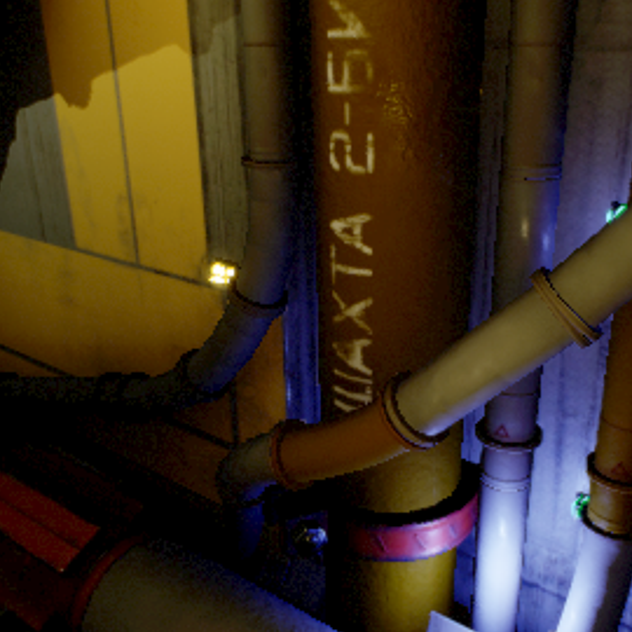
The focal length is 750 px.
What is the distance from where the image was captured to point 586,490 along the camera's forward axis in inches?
147

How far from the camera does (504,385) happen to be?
2.72 m

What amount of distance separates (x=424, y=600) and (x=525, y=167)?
237 centimetres

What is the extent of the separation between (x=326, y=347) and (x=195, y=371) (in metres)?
0.98

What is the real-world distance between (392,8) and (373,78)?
0.27 m

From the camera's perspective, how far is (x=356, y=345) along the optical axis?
3.48m

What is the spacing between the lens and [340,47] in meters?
3.05

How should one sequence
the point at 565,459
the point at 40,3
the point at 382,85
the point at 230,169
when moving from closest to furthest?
the point at 382,85, the point at 565,459, the point at 230,169, the point at 40,3

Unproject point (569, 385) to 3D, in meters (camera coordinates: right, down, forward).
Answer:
(1.26, 0.34, 3.61)

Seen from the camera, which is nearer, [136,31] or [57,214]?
[136,31]

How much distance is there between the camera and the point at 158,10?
403 cm

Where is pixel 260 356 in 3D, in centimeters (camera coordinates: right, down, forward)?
(-31, 24, 433)

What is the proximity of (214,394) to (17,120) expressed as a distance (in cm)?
243

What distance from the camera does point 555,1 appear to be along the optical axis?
277 centimetres

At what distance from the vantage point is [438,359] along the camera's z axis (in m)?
2.83

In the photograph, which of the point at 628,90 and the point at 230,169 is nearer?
the point at 628,90

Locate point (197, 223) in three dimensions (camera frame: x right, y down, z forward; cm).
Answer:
(-66, -53, 434)

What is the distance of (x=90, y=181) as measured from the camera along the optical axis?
489 centimetres

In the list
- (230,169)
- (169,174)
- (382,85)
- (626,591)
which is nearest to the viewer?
(382,85)

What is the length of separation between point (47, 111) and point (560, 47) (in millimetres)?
3404

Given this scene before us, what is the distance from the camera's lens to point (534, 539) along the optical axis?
13.2 feet

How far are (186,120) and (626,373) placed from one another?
103 inches
